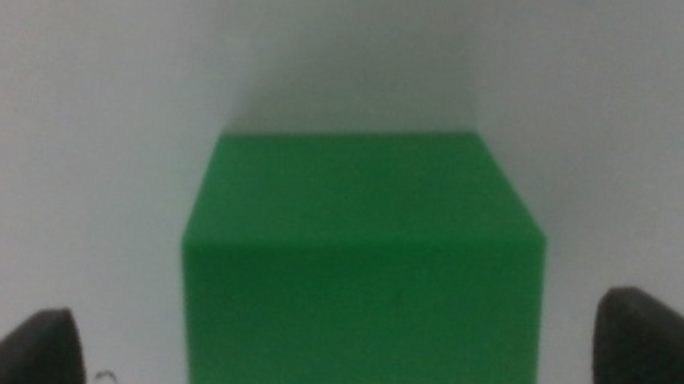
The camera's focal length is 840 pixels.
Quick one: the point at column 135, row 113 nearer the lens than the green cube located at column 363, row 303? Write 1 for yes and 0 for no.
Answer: 0
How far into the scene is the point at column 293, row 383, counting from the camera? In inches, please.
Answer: 4.7 inches
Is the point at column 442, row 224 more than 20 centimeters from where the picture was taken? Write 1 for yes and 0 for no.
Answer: 0
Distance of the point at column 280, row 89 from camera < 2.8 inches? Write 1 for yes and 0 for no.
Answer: 0
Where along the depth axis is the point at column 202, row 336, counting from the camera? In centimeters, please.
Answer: 11.8 centimeters
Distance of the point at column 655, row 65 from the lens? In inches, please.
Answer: 6.4 inches
